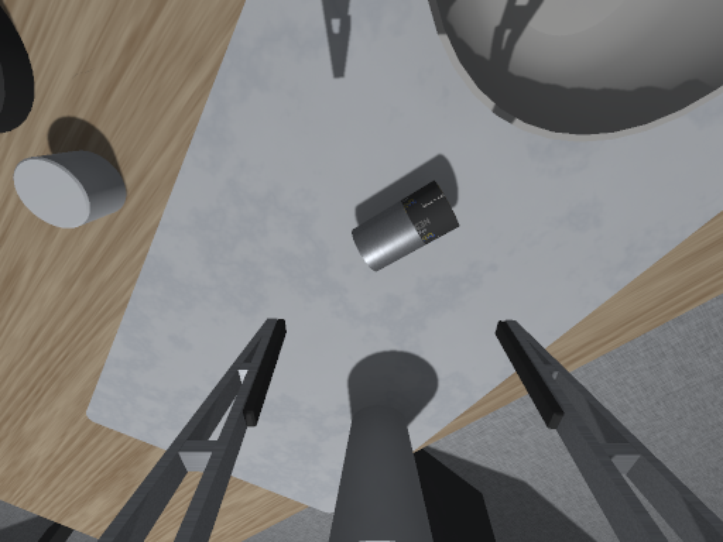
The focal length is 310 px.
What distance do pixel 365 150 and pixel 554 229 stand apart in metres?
0.142

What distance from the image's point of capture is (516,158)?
19.6 centimetres

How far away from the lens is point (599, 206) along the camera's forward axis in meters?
0.208

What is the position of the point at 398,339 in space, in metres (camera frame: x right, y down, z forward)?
(0.032, 0.059, 0.265)

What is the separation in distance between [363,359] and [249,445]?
0.591 ft

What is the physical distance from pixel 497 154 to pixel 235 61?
166 millimetres

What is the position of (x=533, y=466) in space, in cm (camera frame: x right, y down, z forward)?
(75.5, 86.1, 136.5)

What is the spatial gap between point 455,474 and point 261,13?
168.7cm

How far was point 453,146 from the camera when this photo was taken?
0.635ft

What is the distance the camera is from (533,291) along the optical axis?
0.785 ft

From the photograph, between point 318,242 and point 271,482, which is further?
point 271,482

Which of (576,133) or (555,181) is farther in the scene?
(555,181)

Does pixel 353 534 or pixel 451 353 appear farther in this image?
pixel 451 353

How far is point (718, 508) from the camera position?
1.463m

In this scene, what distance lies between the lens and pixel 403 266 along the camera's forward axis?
0.233m

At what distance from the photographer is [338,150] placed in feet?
0.647

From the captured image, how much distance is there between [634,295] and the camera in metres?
0.238
